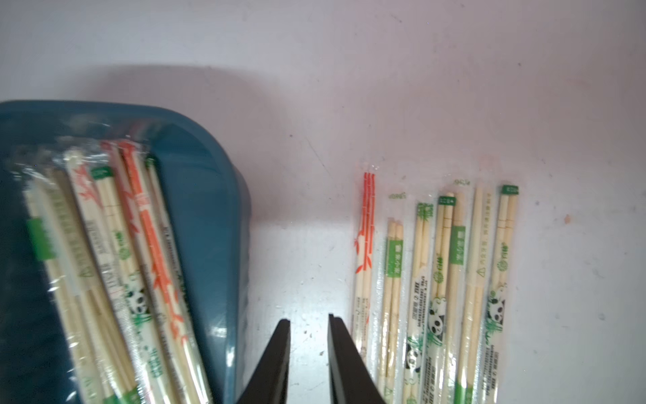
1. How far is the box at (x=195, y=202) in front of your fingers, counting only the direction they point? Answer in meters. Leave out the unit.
0.087
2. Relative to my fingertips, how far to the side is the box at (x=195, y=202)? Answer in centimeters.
8.9 left
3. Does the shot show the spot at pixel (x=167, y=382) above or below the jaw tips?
below
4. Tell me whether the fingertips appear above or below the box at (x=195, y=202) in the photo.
below
